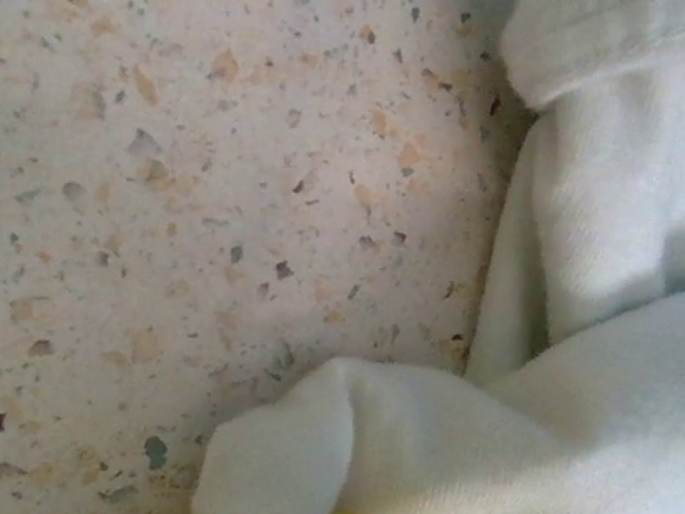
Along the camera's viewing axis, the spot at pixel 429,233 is 10 cm out.
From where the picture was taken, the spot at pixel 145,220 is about 8 cm away.
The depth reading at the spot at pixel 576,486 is 8 cm.
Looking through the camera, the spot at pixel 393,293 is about 10 cm away.
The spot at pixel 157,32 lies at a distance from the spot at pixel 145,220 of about 2 cm.
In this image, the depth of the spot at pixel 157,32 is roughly 8 cm.
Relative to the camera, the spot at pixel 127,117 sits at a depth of 8 cm.
